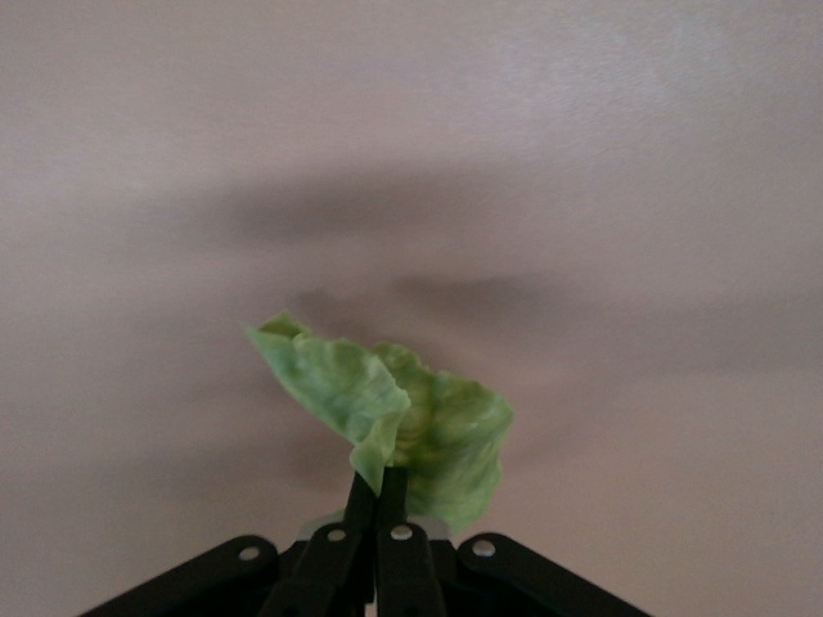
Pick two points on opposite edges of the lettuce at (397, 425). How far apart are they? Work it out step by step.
True size ≈ 8.7 cm
Endpoints: (268, 363), (499, 475)
Size in the image = √((499 - 268)² + (475 - 363)²) = 257 px
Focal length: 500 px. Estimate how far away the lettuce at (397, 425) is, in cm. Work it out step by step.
Depth = focal length · true size / size in the image = 500 · 8.7 / 257 = 16.9 cm
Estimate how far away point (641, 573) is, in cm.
28.7
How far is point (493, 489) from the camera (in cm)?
17.2
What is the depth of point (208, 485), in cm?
29.6
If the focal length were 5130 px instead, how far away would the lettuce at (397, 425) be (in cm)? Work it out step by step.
Depth = focal length · true size / size in the image = 5130 · 8.7 / 257 = 173.7 cm
